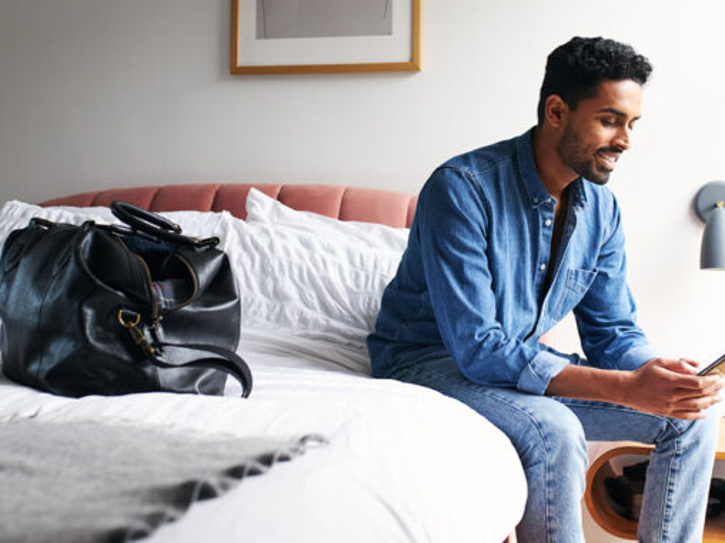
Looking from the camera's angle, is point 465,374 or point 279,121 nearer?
point 465,374

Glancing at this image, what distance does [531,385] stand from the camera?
150 cm

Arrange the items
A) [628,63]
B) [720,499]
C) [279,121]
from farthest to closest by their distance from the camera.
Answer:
[279,121], [720,499], [628,63]

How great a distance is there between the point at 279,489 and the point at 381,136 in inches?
74.3

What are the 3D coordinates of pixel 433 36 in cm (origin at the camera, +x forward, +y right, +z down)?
(256, 22, -74)

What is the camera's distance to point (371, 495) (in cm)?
92

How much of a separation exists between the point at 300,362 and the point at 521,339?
0.47 m

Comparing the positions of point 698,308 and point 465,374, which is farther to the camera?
point 698,308

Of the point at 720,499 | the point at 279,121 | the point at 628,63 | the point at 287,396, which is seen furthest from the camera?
the point at 279,121

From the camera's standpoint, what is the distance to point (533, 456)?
4.65ft

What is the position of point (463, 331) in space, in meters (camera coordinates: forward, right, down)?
(1.51, 0.18, 0.11)

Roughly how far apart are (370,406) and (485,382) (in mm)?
392

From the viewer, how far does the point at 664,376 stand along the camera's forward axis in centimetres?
144

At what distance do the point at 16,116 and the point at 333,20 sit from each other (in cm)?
122

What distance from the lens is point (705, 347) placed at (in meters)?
2.35

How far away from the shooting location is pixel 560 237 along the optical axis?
69.1 inches

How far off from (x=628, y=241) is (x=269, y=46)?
1284mm

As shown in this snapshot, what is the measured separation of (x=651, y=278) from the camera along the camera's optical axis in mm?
2395

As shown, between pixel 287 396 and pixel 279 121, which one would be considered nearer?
pixel 287 396

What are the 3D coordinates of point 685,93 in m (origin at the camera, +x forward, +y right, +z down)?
(2.36, 0.93, -0.51)

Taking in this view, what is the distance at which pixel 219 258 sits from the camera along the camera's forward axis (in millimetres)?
1467

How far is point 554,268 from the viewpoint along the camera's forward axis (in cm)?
172

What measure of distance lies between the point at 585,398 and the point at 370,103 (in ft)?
4.53
